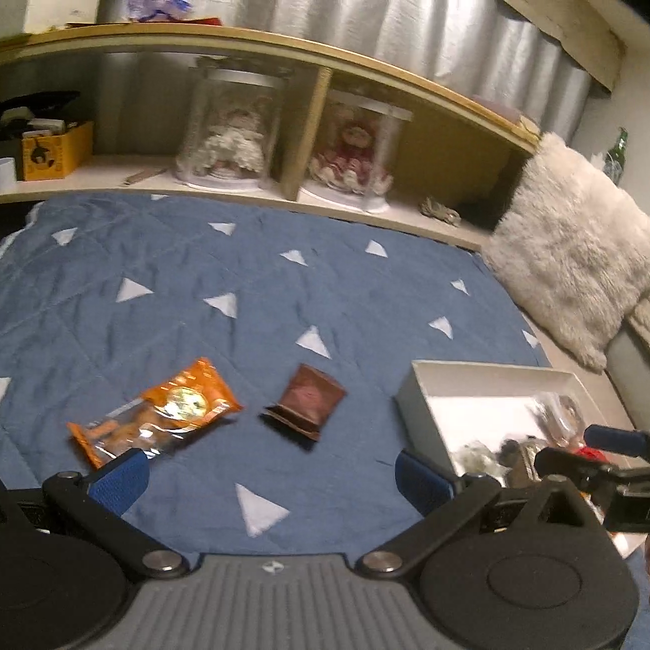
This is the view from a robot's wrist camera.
Input: Suppose the fluffy cushion seen at (x=573, y=264) gets bumped rightward in the photo. Does that move it toward the centre?
(A) no
(B) yes
Output: (A)
Input: Which side of centre, right or left, is the only one the part of the yellow box seen at (x=56, y=149) is present in?
(A) right
(B) left
Output: (B)
